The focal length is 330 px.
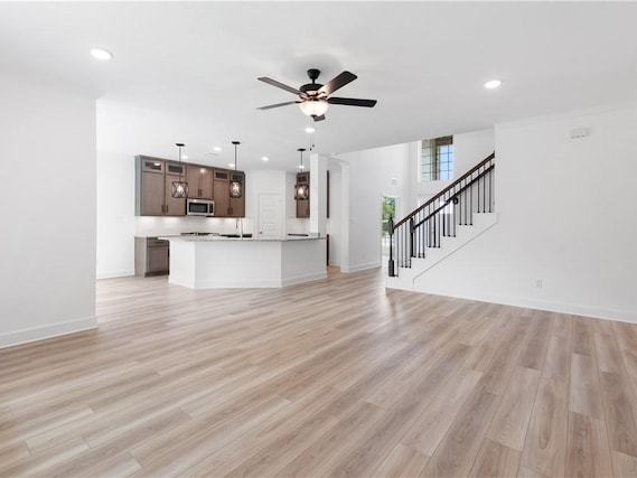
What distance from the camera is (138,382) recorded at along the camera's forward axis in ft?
8.17

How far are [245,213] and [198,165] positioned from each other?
192 cm

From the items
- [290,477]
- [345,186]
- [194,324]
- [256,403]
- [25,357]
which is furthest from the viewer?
[345,186]

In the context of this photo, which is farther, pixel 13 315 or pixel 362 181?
pixel 362 181

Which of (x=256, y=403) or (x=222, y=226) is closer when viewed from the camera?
(x=256, y=403)

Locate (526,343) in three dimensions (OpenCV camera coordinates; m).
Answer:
(2.11, 1.06, 3.43)

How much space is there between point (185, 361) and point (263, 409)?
43.1 inches

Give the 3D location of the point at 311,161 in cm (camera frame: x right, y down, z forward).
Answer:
(-16, -175, 756)

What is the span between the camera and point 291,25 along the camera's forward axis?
2.58m

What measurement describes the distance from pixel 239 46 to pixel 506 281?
15.6 ft

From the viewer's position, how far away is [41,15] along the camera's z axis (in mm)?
2422

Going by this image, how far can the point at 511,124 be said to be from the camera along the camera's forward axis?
4.99 meters

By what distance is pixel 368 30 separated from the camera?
8.71ft

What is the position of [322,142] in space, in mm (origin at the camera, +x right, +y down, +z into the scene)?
(79, -1837, 6357)

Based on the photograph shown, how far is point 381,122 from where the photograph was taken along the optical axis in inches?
197

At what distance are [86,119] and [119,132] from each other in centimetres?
210

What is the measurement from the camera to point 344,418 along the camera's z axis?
2.07m

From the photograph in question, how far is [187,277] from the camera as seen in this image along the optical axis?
6324 mm

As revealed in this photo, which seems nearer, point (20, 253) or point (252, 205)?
point (20, 253)

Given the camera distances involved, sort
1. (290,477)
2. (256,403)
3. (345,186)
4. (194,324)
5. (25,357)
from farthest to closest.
(345,186) → (194,324) → (25,357) → (256,403) → (290,477)

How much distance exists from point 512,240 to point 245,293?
429 centimetres

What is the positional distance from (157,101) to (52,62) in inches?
45.9

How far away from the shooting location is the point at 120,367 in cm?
275
